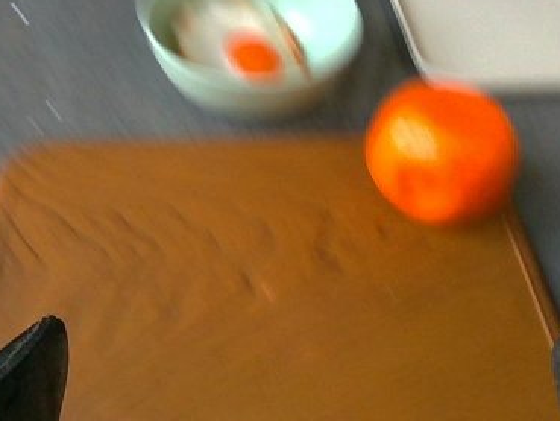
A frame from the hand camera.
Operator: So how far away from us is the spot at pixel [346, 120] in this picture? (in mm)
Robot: 385 millimetres
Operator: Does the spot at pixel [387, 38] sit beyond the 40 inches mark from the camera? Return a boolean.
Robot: False
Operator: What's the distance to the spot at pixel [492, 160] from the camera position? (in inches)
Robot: 11.4 inches
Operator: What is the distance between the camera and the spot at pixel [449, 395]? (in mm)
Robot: 278 millimetres
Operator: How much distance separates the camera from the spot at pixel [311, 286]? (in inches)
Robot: 11.9 inches
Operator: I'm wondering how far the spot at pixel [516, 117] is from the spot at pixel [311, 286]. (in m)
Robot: 0.199 metres
